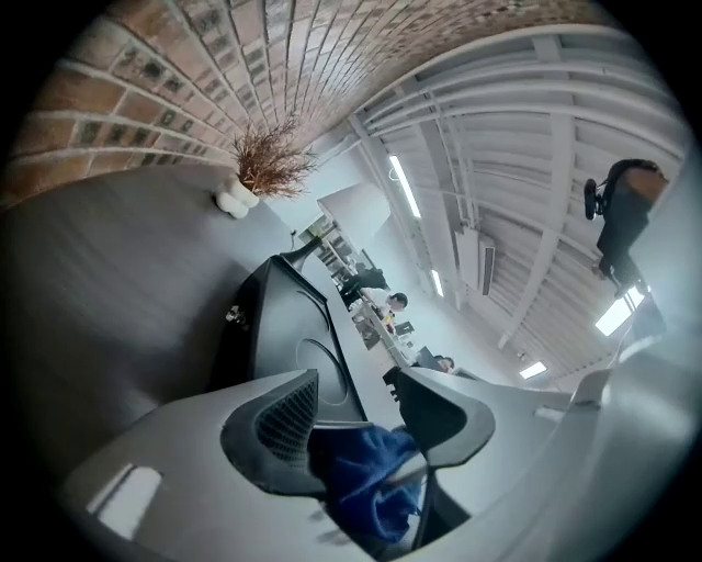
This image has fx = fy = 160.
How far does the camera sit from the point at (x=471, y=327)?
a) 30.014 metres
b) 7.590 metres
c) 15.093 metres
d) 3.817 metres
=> d
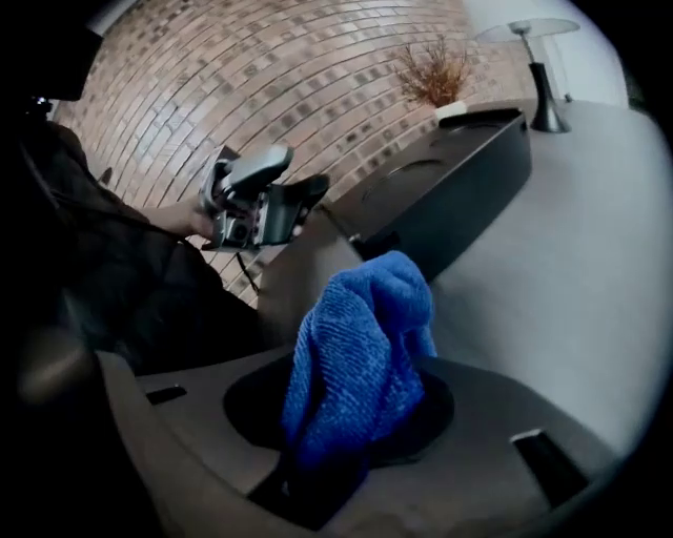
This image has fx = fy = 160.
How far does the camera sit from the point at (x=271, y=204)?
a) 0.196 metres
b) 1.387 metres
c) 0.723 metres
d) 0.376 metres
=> a
